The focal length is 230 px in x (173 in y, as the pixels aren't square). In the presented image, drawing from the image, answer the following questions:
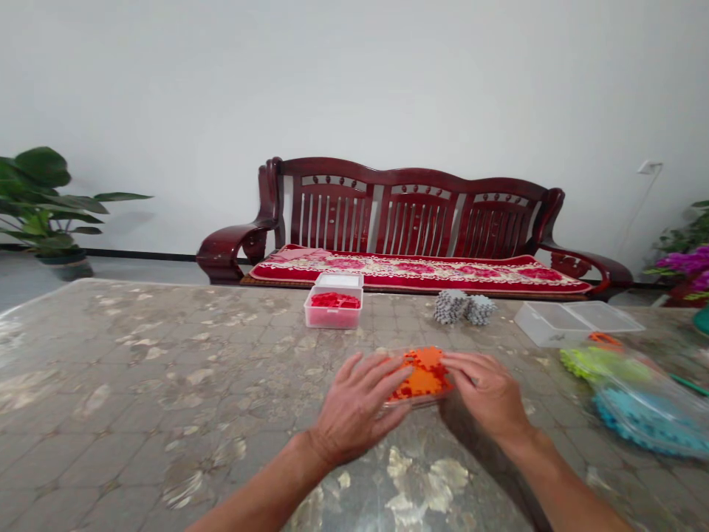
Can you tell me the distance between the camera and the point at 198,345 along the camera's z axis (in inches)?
19.17

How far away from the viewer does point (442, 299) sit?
55.7 cm

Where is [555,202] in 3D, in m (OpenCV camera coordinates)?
(1.204, -0.505, 1.245)

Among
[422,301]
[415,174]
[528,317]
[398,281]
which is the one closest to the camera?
[528,317]

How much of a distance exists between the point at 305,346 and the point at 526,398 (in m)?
0.418

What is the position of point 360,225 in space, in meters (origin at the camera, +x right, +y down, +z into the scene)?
(0.043, -0.320, 1.371)

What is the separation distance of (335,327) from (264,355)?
14.9 cm

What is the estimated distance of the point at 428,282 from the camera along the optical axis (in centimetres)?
97.7

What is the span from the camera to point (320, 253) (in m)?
1.334

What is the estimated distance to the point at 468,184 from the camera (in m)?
1.256

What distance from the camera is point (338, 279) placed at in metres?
0.635

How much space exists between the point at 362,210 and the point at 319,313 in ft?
3.345

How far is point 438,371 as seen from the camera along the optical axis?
376 millimetres

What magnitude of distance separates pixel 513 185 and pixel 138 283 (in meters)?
1.753

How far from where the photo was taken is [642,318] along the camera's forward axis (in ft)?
2.006

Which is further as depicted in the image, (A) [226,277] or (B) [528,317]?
(A) [226,277]

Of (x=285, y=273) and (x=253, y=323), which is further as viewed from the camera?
(x=285, y=273)

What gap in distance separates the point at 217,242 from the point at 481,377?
972 mm

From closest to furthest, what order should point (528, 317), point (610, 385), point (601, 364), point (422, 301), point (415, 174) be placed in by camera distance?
point (610, 385)
point (601, 364)
point (528, 317)
point (422, 301)
point (415, 174)

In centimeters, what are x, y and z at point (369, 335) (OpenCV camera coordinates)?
(3.5, 20.2, 51.4)

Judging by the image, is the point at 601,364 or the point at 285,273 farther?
the point at 285,273

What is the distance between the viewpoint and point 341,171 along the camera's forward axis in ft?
4.158

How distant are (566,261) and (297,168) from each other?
1647mm
